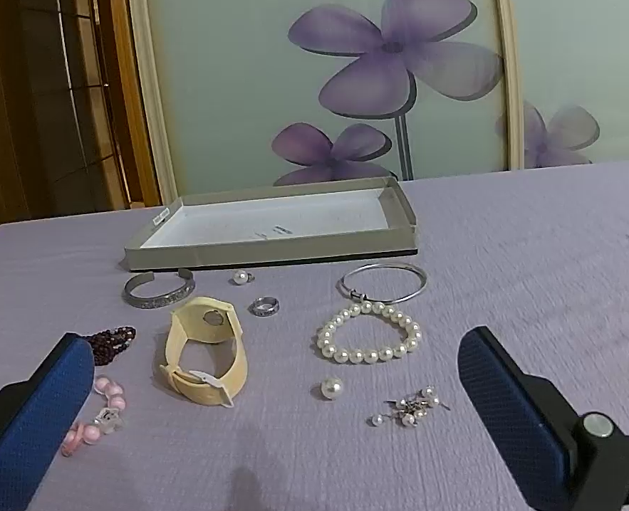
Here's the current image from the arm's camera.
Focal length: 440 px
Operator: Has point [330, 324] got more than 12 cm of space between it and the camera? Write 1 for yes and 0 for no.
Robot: 1
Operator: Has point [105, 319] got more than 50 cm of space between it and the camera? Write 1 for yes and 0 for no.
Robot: 0
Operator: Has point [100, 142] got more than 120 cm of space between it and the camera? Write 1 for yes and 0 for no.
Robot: 1
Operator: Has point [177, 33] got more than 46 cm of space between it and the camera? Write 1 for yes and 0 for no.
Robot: 1
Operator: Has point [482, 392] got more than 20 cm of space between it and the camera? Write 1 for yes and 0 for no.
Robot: 0
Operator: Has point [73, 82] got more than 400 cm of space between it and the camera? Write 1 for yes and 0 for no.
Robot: 0
